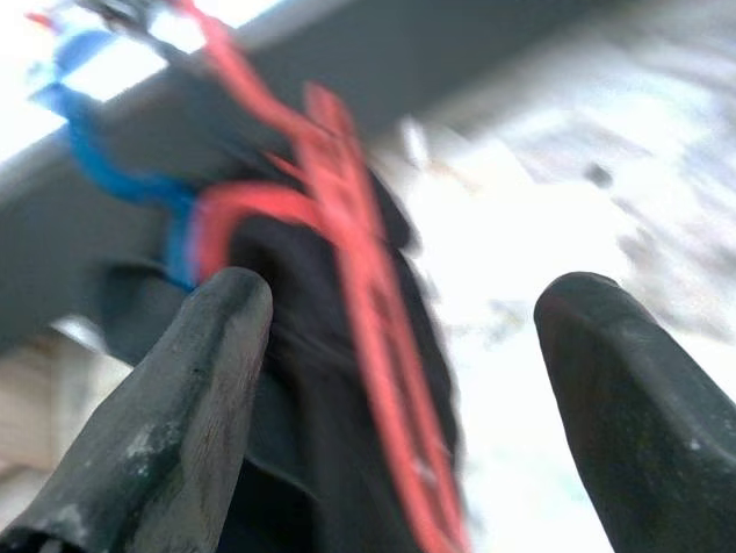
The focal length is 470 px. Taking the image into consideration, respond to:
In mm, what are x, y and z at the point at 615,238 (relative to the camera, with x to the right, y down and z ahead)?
(534, -81, 990)

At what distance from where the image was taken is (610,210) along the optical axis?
1.033m

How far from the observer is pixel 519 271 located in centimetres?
100.1

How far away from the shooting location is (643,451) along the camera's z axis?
2.50 inches

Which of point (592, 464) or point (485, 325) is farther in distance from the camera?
point (485, 325)

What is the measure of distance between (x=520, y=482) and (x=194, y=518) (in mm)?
831

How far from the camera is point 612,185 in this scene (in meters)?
1.072

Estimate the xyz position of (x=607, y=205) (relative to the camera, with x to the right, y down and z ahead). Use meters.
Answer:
(0.544, -0.162, 1.044)

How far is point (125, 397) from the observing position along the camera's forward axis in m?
0.060

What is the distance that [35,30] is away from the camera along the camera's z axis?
88.2 centimetres

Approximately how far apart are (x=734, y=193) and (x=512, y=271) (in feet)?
1.672

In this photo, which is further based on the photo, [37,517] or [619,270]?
[619,270]

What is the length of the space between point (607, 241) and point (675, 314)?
201mm

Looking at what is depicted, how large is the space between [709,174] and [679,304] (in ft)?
1.198

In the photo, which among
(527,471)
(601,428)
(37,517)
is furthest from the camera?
(527,471)

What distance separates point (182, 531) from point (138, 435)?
0.051ft

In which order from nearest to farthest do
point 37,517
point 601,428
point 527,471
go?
point 37,517 < point 601,428 < point 527,471

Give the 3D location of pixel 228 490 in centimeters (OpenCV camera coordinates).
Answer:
(-2.3, 3.6, 7.6)

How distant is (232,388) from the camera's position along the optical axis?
73 mm

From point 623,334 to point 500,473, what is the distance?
816mm

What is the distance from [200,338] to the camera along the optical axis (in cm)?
6.9

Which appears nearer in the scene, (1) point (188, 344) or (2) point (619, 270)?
(1) point (188, 344)

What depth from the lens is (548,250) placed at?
101.3 centimetres
